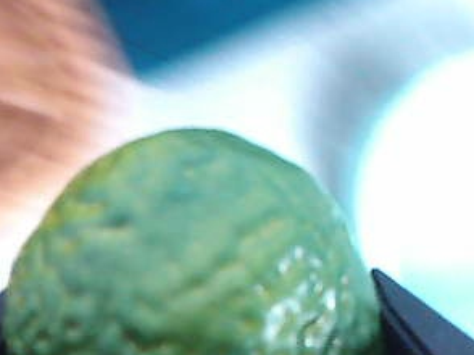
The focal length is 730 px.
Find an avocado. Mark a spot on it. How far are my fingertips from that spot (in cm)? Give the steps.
Where the fingertips would meet: pixel (211, 292), depth ~ 12.3 cm
Avocado: pixel (197, 318), depth ~ 8.0 cm
Ahead = object depth - fingertip depth = 8.0 - 12.3 = -4.3 cm
Right of the fingertips ~ -0.2 cm
Down from the fingertips ~ -0.7 cm
Total distance = sqrt(ahead**2 + right**2 + down**2) = sqrt((-4.3)**2 + (-0.2)**2 + (-0.7)**2) = 4.4 cm
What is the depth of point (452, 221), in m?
0.352
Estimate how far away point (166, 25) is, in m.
0.306
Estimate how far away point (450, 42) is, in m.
0.347
